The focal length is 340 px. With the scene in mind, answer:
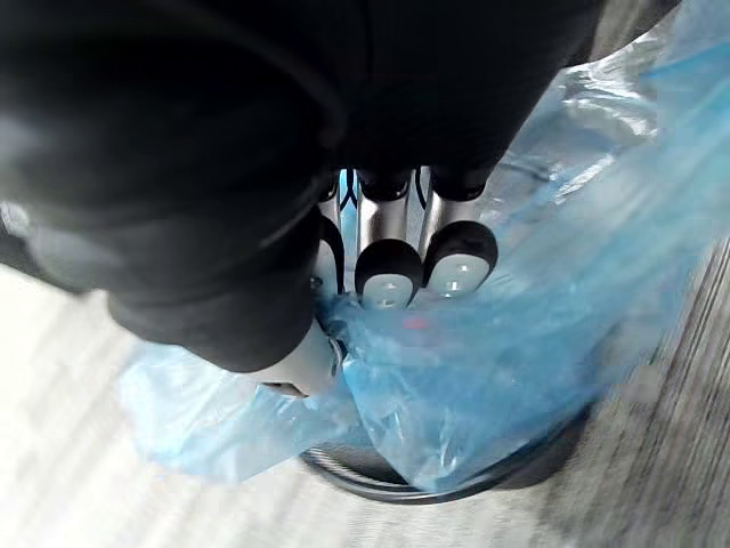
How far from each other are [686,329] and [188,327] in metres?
0.450

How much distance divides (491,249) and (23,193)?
0.106 m

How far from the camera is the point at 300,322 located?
8.3 centimetres

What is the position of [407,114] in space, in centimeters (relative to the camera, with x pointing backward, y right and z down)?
(-6.8, 1.1, -3.4)

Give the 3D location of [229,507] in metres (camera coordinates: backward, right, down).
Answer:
(-0.519, -0.187, 0.329)

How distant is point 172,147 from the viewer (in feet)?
0.150

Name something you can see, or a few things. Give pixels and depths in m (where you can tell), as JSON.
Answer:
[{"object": "small dark bin", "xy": [456, 486], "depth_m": 0.150}, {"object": "blue bag", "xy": [548, 344]}]

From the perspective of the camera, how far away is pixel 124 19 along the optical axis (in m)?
0.038

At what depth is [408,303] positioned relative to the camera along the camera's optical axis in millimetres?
114

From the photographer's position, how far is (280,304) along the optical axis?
0.071 meters

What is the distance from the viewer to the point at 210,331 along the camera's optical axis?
0.068m

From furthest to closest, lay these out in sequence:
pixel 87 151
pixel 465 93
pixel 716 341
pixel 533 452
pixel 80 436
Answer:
1. pixel 80 436
2. pixel 716 341
3. pixel 533 452
4. pixel 465 93
5. pixel 87 151

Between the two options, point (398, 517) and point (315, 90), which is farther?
point (398, 517)

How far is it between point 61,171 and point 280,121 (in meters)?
0.030

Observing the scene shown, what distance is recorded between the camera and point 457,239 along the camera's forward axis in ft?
0.343

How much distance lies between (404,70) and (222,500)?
63.3cm

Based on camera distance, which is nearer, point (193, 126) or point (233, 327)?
point (193, 126)

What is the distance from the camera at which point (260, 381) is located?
98 millimetres
